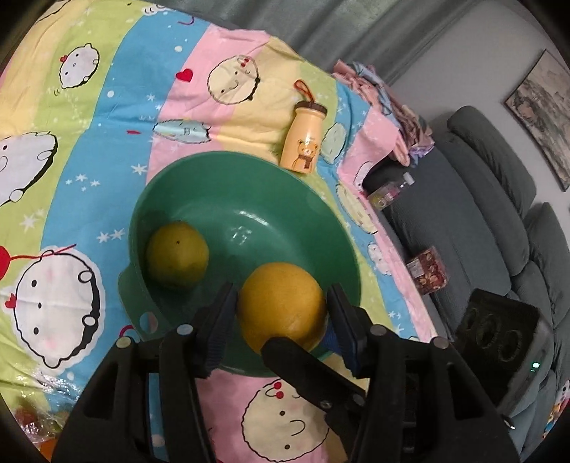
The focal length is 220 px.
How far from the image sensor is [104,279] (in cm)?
13.8

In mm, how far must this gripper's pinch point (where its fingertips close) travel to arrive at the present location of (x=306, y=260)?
140

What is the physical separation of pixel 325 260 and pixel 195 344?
193mm

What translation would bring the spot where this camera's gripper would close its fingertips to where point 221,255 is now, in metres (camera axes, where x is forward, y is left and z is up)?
(0.095, 0.069, 0.010)

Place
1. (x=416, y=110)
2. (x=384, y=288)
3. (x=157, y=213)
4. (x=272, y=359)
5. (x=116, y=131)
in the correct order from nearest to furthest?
(x=272, y=359) → (x=157, y=213) → (x=116, y=131) → (x=384, y=288) → (x=416, y=110)

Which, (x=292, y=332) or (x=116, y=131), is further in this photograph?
(x=116, y=131)

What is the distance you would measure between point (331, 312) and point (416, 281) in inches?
23.11

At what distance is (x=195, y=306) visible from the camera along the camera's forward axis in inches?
6.86

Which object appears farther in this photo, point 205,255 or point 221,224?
point 221,224

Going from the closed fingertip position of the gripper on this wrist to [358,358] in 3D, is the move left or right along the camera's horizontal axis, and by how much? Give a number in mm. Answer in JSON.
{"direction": "right", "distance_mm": 28}

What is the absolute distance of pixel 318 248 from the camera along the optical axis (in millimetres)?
256

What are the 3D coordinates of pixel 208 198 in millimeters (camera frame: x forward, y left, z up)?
(226, 84, 37)

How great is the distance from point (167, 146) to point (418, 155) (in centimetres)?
73.9

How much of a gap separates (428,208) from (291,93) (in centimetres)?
54.9

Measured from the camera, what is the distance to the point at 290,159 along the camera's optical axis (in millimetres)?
386

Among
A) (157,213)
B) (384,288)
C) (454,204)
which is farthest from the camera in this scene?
(454,204)

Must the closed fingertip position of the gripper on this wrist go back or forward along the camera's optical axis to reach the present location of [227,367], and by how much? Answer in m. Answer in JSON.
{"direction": "back", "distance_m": 0.028}

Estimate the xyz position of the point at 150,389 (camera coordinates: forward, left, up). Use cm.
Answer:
(11.2, 10.5, -12.1)

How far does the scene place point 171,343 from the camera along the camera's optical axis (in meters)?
0.067

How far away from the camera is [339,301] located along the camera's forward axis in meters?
0.100

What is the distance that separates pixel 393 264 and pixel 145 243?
515 mm

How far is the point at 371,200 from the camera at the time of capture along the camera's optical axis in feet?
2.174

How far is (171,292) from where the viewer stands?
0.166 meters

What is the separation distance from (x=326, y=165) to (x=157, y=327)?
529 millimetres

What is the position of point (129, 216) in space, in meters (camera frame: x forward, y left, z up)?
(0.183, 0.161, 0.017)

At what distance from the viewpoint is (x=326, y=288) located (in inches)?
9.07

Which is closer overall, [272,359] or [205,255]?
[272,359]
